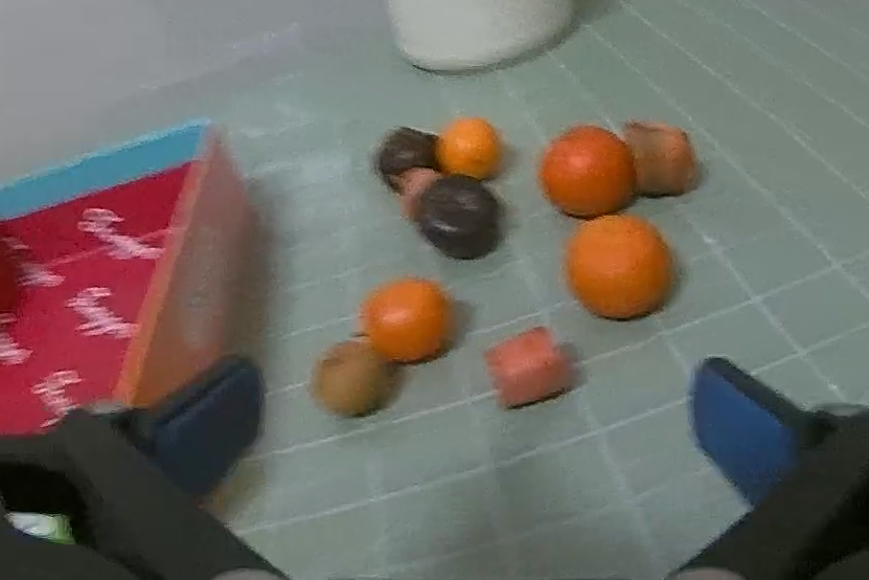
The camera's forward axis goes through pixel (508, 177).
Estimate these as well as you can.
**Using a camera-centered coordinate system with x right, y down, z forward, where is the pink-red chunk, in m?**
(0.014, 0.060, 0.242)

